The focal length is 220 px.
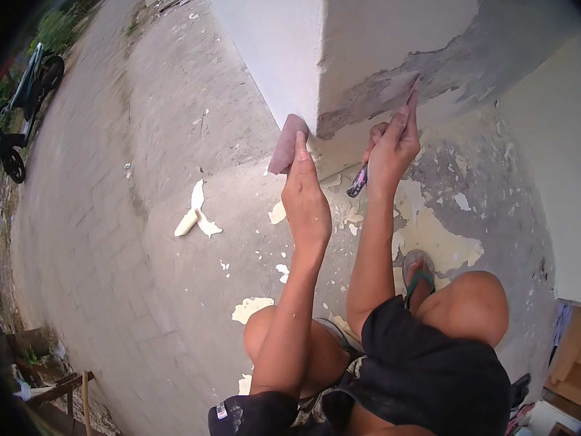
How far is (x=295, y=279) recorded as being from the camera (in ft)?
0.827

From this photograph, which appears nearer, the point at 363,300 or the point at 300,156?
the point at 300,156

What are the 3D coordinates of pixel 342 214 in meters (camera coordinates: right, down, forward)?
(0.144, -0.010, 0.611)

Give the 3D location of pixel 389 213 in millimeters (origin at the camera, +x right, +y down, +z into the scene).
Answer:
(134, -6, 281)

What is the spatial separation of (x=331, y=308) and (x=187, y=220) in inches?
20.61

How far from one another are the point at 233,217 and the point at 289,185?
1.433 ft

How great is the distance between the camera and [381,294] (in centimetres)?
30.6

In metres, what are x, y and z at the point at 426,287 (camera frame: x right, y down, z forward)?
(0.378, 0.196, 0.518)

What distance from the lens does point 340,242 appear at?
1.989ft

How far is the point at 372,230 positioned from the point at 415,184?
0.398 m

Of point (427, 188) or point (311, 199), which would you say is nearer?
point (311, 199)

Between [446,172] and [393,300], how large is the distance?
1.633 ft

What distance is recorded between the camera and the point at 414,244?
57.0 centimetres

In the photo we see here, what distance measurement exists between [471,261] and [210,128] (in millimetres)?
1023

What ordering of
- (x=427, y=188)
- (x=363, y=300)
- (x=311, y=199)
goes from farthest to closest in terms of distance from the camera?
(x=427, y=188), (x=363, y=300), (x=311, y=199)

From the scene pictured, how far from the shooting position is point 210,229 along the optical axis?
0.670 meters

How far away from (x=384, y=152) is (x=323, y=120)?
0.088m

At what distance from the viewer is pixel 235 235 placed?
0.654 m

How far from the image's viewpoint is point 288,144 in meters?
0.287

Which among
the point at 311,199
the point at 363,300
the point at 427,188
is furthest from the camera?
the point at 427,188

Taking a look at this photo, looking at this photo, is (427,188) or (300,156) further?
(427,188)

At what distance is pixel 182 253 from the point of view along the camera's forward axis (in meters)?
0.680

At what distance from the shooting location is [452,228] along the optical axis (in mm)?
548
